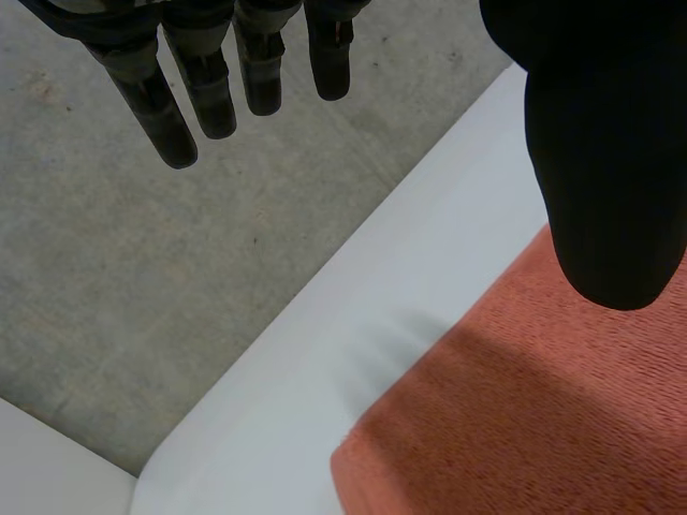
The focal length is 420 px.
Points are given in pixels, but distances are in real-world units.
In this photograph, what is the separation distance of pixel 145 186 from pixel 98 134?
0.081 metres

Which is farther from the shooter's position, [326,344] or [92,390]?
[92,390]

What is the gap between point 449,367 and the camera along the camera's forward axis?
28.3 cm

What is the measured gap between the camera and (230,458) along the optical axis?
16.32 inches

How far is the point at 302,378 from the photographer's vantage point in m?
0.426

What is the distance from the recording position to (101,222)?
53.8cm

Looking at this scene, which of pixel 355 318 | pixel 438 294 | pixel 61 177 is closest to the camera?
pixel 438 294

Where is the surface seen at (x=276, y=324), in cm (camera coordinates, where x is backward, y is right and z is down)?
(-60.1, -9.7, 9.0)

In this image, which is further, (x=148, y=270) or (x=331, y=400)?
(x=148, y=270)

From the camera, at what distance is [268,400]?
446mm

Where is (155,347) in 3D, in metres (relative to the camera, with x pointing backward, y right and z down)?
(-0.581, -0.262, 0.119)

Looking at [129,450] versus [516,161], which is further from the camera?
[129,450]

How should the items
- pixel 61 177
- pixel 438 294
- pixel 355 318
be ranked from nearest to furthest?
pixel 438 294
pixel 355 318
pixel 61 177

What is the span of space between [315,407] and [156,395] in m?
0.334

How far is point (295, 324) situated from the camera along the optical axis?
547 millimetres

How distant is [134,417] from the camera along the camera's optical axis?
1.923ft

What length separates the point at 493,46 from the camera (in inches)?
26.75

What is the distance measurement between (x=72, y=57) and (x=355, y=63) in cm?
36.3

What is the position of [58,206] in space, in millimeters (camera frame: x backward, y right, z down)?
(-520, -356, -68)

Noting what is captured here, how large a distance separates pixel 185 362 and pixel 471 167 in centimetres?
46.5

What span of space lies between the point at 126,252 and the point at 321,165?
292 mm

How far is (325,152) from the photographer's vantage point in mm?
616

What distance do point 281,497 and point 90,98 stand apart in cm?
50.4
